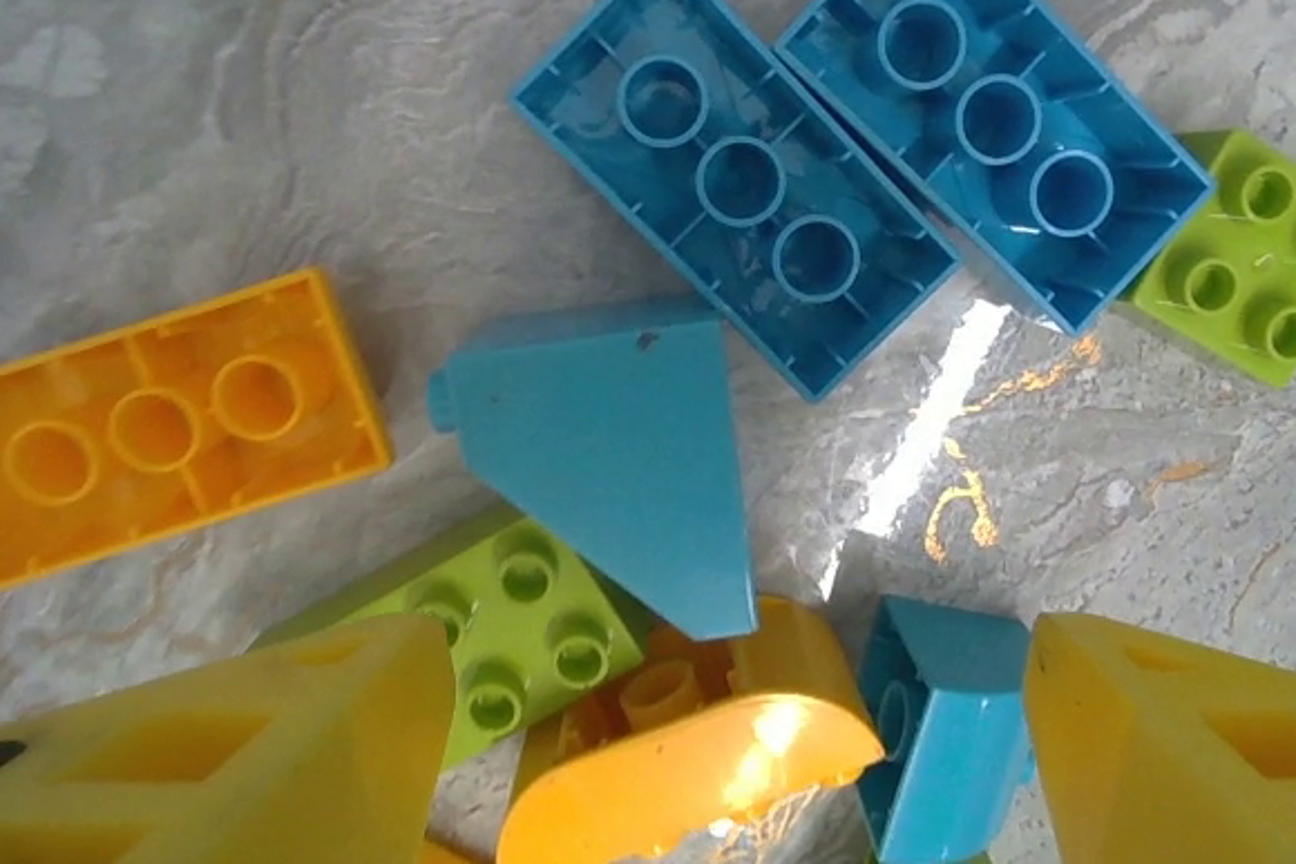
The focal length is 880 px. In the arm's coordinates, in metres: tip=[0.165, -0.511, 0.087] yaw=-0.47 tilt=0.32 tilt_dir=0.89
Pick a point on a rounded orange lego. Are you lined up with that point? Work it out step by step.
Rounded orange lego: at (693, 766)
Going straight down, the gripper lands at: (722, 539)
Error right in the image ≈ -0.005 m
Error up in the image ≈ -0.037 m
Image right, in the arm's axes = (cos(yaw), sin(yaw)) = (cos(-0.47), sin(-0.47)) = (0.892, -0.453)
Image up, in the arm's axes = (-sin(yaw), cos(yaw)) = (0.453, 0.892)
Move = error right × image right + error up × image up = -0.005 × (0.892, -0.453) + (-0.037) × (0.453, 0.892) = (-0.021, -0.031) m
New position = tip + move = (0.165, -0.511) + (-0.021, -0.031) = (0.144, -0.542) m
Length of the move = √((-0.021)² + (-0.031)²) = 0.037 m
Lined up (within 0.02 m)? 0.037 ≥ 0.02, so no
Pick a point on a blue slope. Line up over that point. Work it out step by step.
Blue slope: at (617, 465)
Going straight down, the gripper lands at: (722, 539)
Error right in the image ≈ -0.015 m
Error up in the image ≈ 0.012 m
Image right, in the arm's axes = (cos(yaw), sin(yaw)) = (cos(-0.47), sin(-0.47)) = (0.892, -0.453)
Image up, in the arm's axes = (-sin(yaw), cos(yaw)) = (0.453, 0.892)
Move = error right × image right + error up × image up = -0.015 × (0.892, -0.453) + 0.012 × (0.453, 0.892) = (-0.008, 0.017) m
New position = tip + move = (0.165, -0.511) + (-0.008, 0.017) = (0.157, -0.494) m
Length of the move = √((-0.008)² + 0.017²) = 0.019 m
Lined up to begin with (within 0.02 m)? 0.019 < 0.02, so yes
